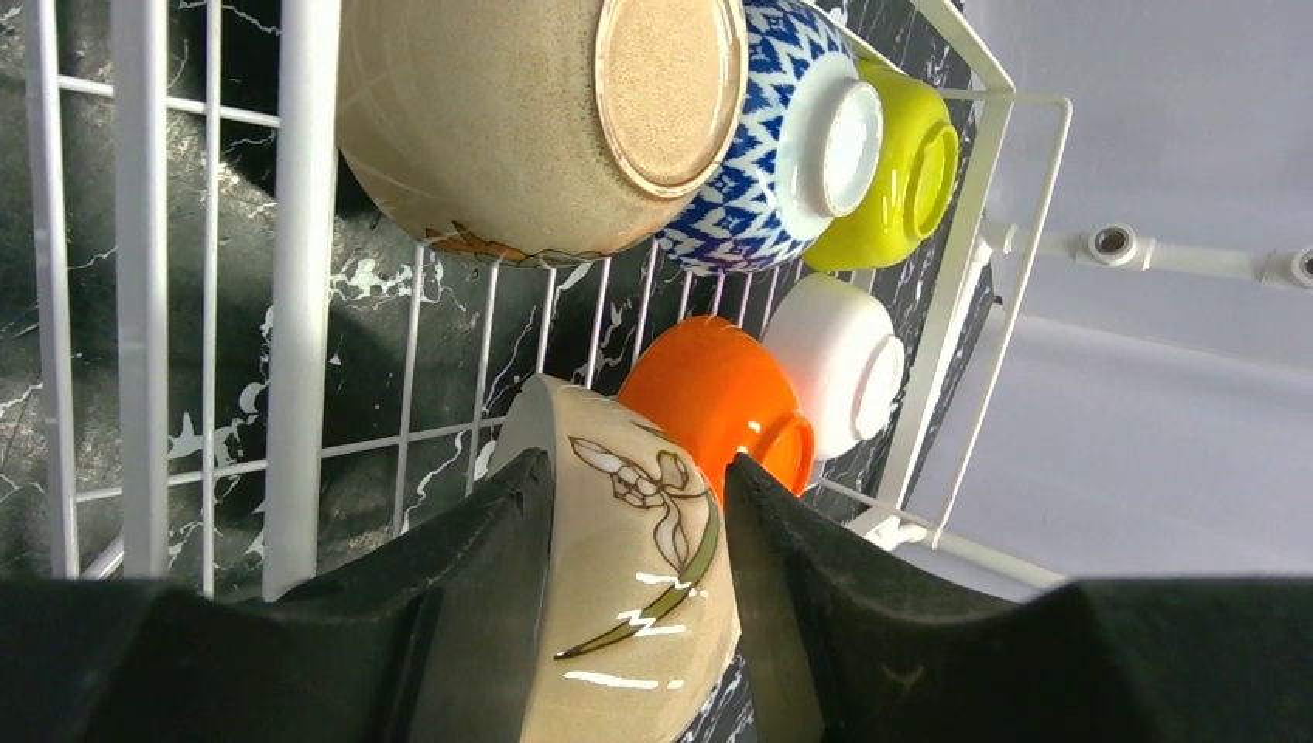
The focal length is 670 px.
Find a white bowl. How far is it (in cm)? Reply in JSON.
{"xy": [832, 341], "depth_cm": 33.7}
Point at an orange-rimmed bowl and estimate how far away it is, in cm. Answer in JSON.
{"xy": [708, 387], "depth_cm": 26.3}
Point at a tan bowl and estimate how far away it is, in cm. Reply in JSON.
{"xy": [539, 112], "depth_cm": 13.3}
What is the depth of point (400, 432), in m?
0.251
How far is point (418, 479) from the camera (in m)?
0.266
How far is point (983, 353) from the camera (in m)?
0.998
